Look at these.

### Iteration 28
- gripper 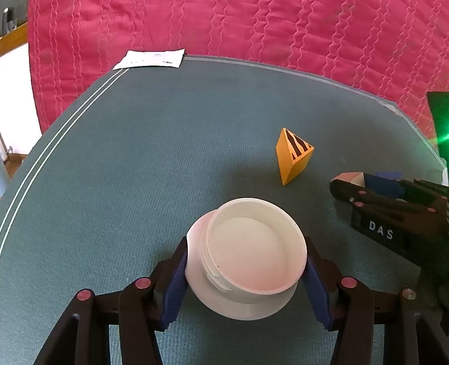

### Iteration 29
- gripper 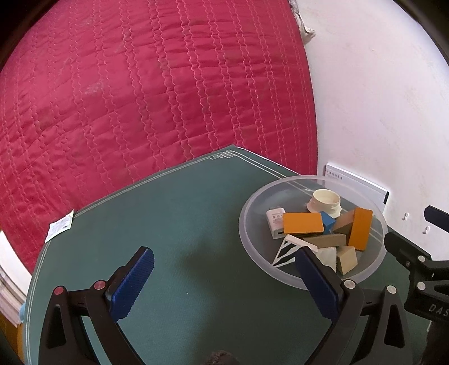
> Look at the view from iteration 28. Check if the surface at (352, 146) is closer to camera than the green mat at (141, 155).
No.
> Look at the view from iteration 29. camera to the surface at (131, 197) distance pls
The surface at (131, 197) sits about 0.44m away.
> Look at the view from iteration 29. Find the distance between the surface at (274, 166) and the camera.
It's 0.43m away.
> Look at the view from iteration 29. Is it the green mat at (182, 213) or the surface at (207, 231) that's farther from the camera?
The farther one is the green mat at (182, 213).
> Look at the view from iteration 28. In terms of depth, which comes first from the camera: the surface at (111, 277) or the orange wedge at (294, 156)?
The surface at (111, 277), I think.
